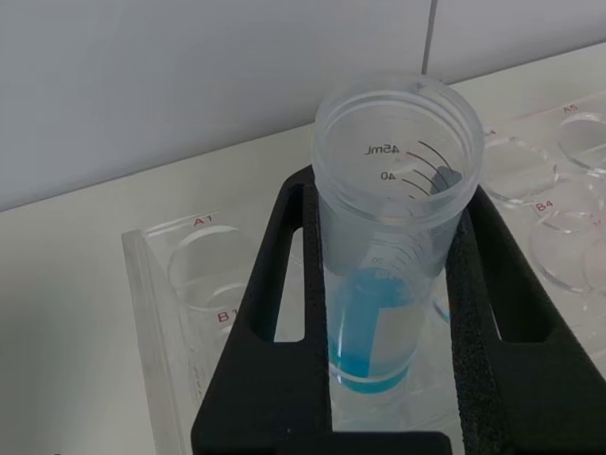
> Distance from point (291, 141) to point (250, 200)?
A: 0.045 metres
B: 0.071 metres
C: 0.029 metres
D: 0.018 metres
A
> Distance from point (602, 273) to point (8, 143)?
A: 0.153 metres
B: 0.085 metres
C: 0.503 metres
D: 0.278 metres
D
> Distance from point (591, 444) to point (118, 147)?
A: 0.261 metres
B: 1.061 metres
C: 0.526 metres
A
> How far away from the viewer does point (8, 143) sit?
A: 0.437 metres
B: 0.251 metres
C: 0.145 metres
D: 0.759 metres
B
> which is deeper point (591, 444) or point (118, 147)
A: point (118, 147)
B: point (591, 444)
A
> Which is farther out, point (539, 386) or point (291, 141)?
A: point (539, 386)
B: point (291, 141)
B
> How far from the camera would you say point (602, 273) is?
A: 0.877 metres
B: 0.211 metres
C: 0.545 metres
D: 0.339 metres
B
